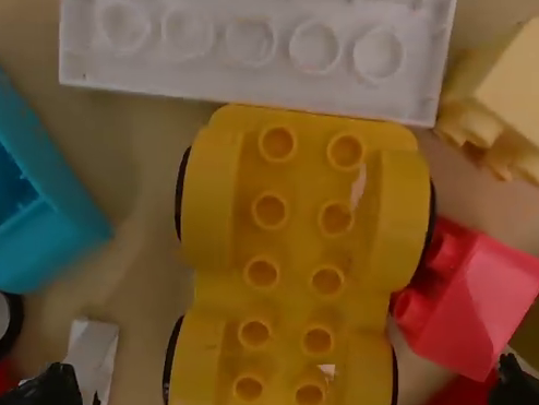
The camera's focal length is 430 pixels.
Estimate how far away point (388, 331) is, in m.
0.137
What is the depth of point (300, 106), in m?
0.112
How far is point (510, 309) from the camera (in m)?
0.104
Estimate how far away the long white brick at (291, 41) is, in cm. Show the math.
Physical size ≈ 9.7 cm
Edge pixels: (61, 15), (445, 59)
Size in the image = √((445 - 61)² + (59 - 15)²) = 387 px
Depth = focal length · physical size / size in the image = 430 · 9.7 / 387 = 10.8 cm
